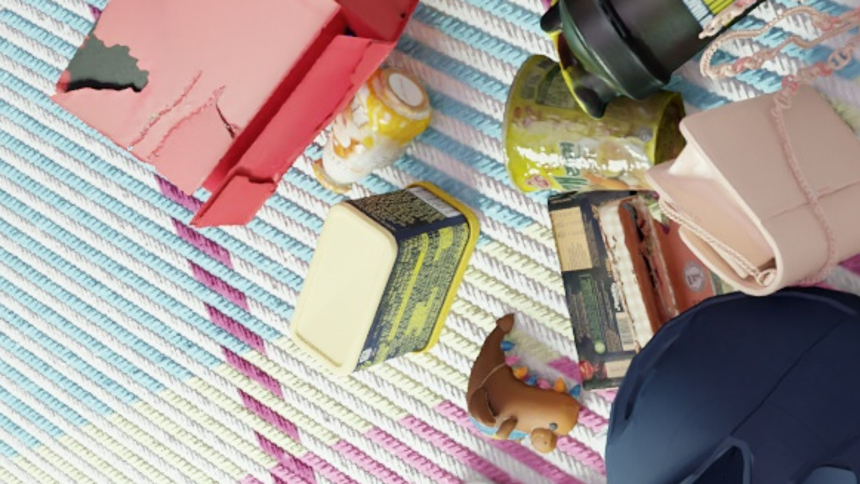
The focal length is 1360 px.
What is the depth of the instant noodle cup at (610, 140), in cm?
94.8
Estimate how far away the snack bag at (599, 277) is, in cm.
100.5
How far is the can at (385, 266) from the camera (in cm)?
105.5
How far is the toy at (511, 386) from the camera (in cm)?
105.0
